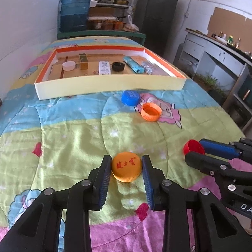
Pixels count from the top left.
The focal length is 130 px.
Can I get the width of the blue cap @ (130, 97)? (in metres)
about 0.03 m
Of the two, the black cap @ (118, 66) and the open orange cap @ (150, 112), which is closest to the camera?
the open orange cap
Next, the distance between the open orange cap @ (150, 112) and the black cap @ (118, 66). (in metres)
about 0.15 m
